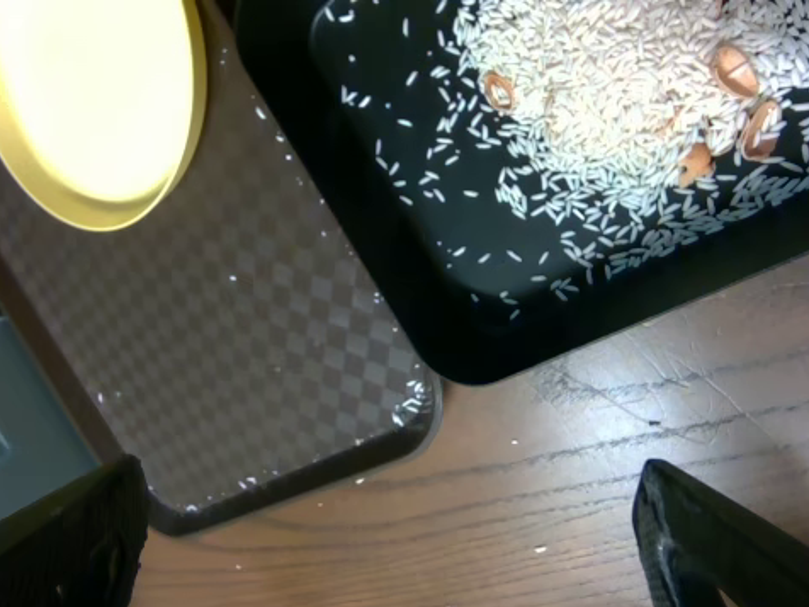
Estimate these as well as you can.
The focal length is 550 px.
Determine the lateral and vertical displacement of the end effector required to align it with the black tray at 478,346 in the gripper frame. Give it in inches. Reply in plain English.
The in-plane displacement from the gripper axis to the black tray at 478,346 amounts to 1.6 in to the right and 1.9 in down.
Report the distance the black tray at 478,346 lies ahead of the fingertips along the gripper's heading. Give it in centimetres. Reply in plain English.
The along-axis distance from the fingertips to the black tray at 478,346 works out to 14.6 cm.
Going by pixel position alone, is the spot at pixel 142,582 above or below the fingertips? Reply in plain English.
In the image, the spot at pixel 142,582 is below the fingertips.
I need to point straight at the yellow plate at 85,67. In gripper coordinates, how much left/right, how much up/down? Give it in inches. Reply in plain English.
Aligning the claw with the yellow plate at 85,67 in the end effector's frame takes 6.8 in to the left and 2.5 in up.
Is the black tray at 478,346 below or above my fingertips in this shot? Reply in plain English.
In the shot, the black tray at 478,346 is above the fingertips.
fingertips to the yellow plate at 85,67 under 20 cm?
no
